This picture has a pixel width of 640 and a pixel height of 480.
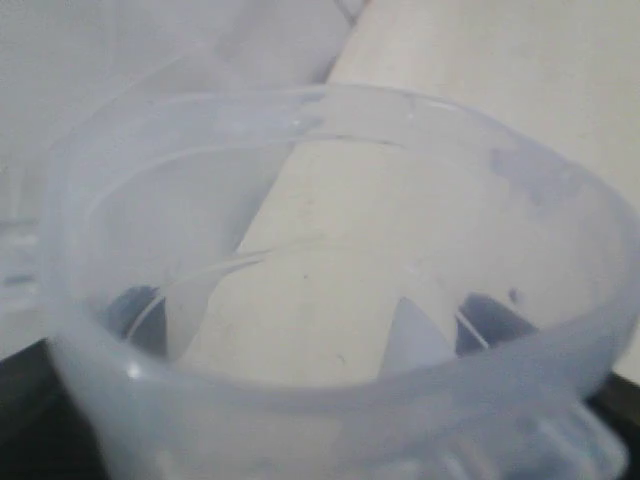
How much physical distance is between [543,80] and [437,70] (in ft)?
0.358

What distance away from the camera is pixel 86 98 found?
37.7 centimetres

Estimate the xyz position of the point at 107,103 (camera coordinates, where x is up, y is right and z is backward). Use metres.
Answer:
(0.090, -0.165, -0.389)

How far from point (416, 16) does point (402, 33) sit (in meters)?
0.023

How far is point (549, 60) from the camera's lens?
0.341 meters

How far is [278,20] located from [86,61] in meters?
0.244

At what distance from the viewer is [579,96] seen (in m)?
0.305

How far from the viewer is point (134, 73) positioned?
41.1cm

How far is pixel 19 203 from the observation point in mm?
332

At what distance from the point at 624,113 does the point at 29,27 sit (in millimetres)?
391

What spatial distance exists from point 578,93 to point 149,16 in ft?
1.128

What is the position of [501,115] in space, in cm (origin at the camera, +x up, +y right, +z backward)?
(7.0, 12.5, -33.7)

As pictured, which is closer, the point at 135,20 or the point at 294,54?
the point at 135,20

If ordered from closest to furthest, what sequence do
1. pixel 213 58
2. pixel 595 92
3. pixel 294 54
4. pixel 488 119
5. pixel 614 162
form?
pixel 614 162
pixel 595 92
pixel 488 119
pixel 213 58
pixel 294 54

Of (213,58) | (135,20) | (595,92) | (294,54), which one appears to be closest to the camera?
(595,92)

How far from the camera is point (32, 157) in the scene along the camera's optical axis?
34.3cm

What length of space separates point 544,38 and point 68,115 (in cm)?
35.1

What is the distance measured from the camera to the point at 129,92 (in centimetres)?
40.5

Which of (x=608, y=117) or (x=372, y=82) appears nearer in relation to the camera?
(x=608, y=117)

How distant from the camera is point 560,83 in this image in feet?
1.055

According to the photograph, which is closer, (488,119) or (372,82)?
(488,119)

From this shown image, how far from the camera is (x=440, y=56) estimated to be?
434 millimetres

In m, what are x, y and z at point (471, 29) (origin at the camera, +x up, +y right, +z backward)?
(0.162, 0.132, -0.427)
